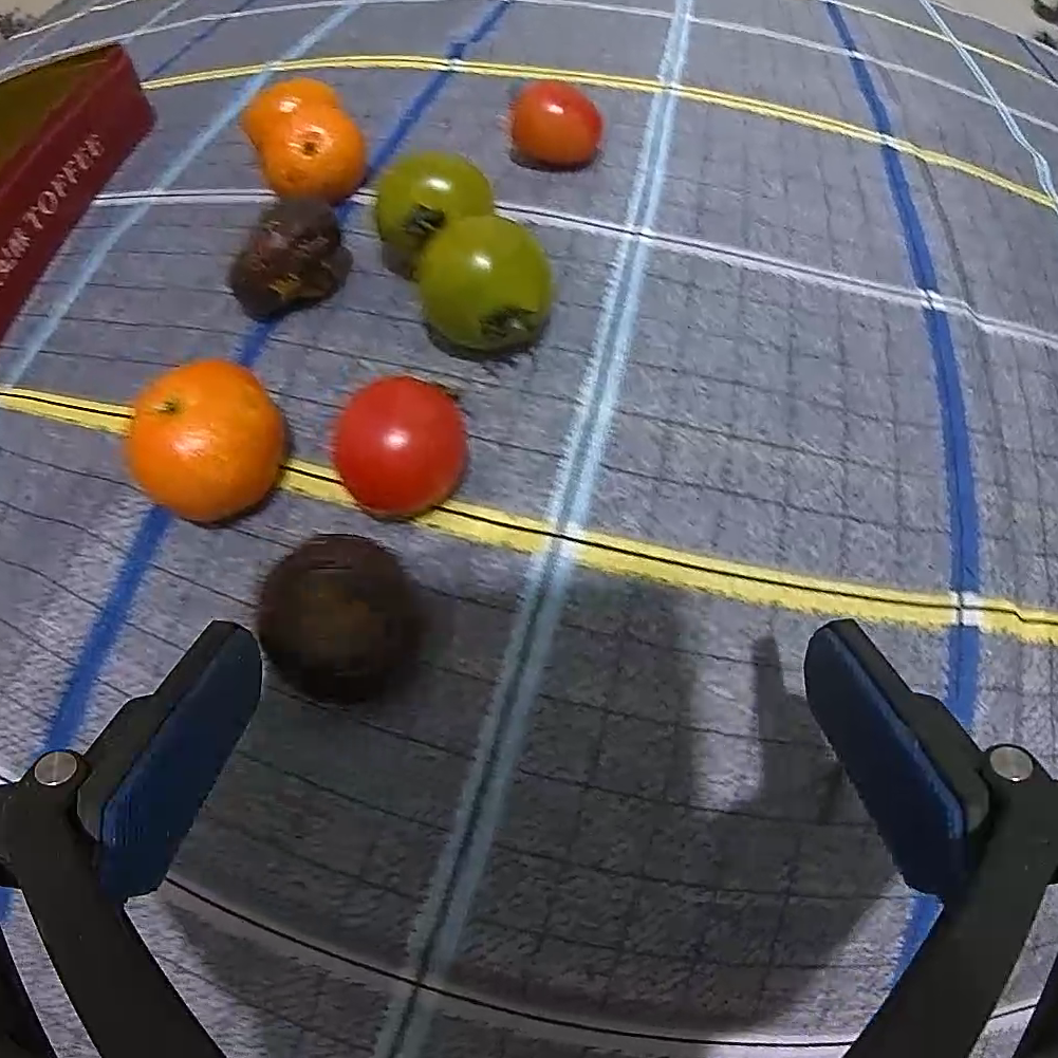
Query: Would a line sliding down from the top of the photo reach the red tomato located at (x=400, y=438) before the dark brown round fruit located at (x=335, y=609)? Return JSON.
Result: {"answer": "yes"}
Query: If you crop this photo from the top edge downward, is the red tomato located at (x=400, y=438) the last of the two to be cut away, compared with the dark brown round fruit located at (x=335, y=609)? Return JSON.
Result: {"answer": "no"}
Query: Suppose the picture is shown in a mirror. Does the dark brown round fruit located at (x=335, y=609) then appear on the right? Return JSON.
Result: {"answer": "yes"}
